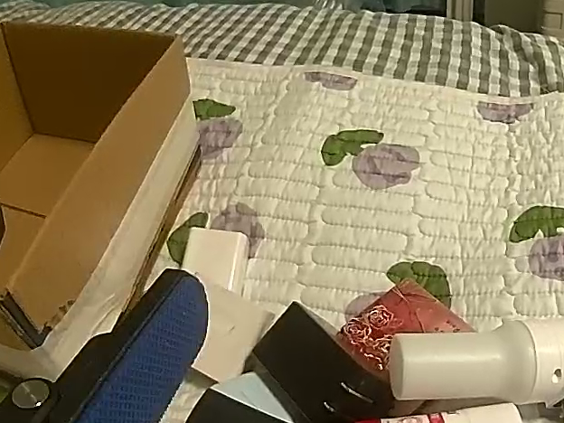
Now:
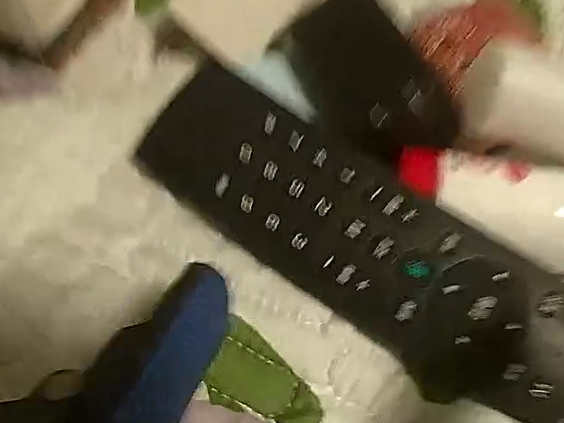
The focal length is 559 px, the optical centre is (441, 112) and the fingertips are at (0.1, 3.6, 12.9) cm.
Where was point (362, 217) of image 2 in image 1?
out of view
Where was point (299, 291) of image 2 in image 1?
out of view
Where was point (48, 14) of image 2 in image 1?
[69, 359]
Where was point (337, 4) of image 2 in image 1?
[285, 327]
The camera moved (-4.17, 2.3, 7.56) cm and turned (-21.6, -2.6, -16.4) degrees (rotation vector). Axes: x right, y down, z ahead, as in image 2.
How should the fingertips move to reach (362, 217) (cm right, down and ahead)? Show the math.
In image 1: out of view, so can't triangulate
Depth ≈ 14.9 cm
Right of the camera = (x - centre x) × depth / focal length = (362 - 441) × 14.9 / 559 = -2.1 cm
Down from the camera = (y - centre y) × depth / focal length = (217 - 112) × 14.9 / 559 = 2.8 cm
From the fingertips = (right, down, depth) - fingertips = (-2.1, 2.8, 14.9) - (0.1, 3.6, 12.9) = (-2.2, -0.8, 2.0) cm
Between the fingers? no
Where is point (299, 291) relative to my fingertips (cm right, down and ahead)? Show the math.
In image 1: out of view, so can't triangulate
Depth ≈ 14.4 cm
Right of the camera ≈ -3.9 cm
Down from the camera ≈ 4.9 cm
From the fingertips = (right, down, depth) - fingertips = (-3.9, 4.9, 14.4) - (0.1, 3.6, 12.9) = (-4.0, 1.3, 1.5) cm
Between the fingers? maybe
